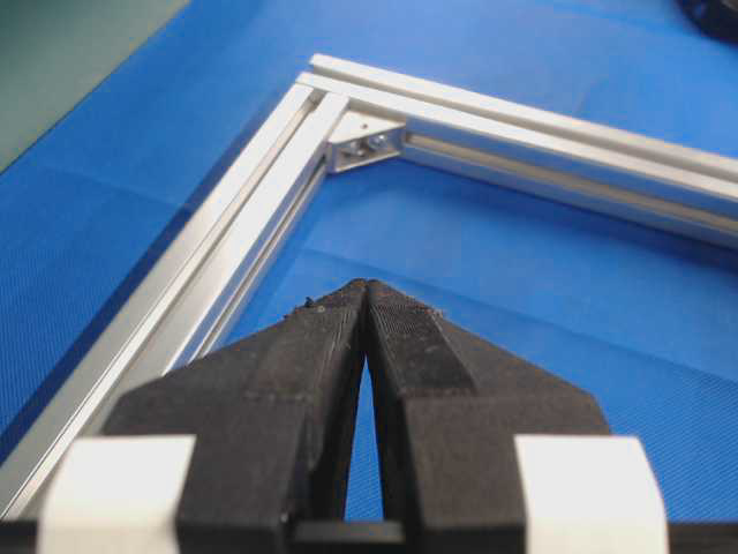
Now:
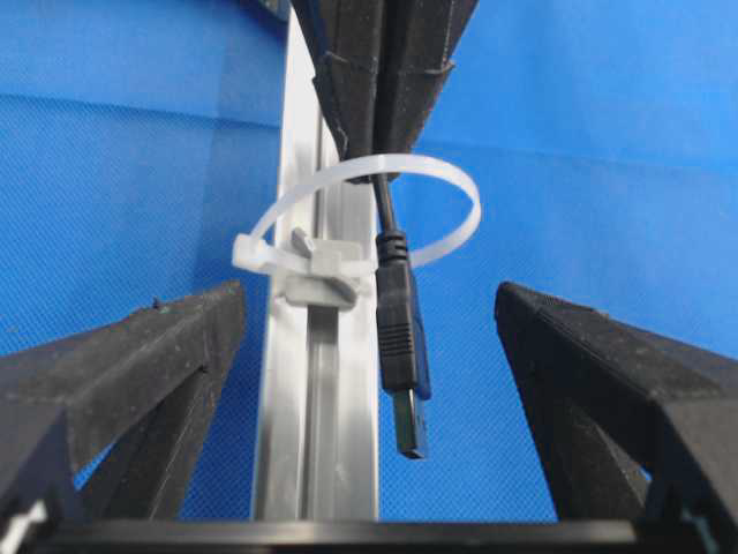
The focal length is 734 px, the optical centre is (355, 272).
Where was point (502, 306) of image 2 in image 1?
on the gripper
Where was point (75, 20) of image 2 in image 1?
[650, 282]
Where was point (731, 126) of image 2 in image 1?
out of view
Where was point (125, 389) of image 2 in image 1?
on the gripper
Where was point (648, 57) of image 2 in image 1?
out of view
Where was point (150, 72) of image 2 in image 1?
[721, 342]
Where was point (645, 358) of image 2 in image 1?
on the gripper
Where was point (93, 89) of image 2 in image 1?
[676, 350]
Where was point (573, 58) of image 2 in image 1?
out of view
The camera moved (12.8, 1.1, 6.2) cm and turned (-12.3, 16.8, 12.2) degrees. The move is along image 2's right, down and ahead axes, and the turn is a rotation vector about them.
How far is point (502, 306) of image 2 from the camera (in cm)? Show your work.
In image 1: it moves with the camera, so can't triangulate
Depth ≈ 15.3 cm
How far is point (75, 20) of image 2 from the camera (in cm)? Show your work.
In image 1: (650, 282)
Lens distortion: small
Without the rotation = (650, 282) rotated by (12.3, -16.8, -12.2) degrees = (405, 89)
Parallax in x = 405 - 75 = 330 px
Pixels from centre = 405 - 355 = 50 px
Depth = (focal length * move right - pixels from centre * move ahead) / parallax = (734 * 12.8 - 50 * 6.2) / 330 = (9395.2 - 310) / 330 = 9085.2 / 330 = 27.5 cm
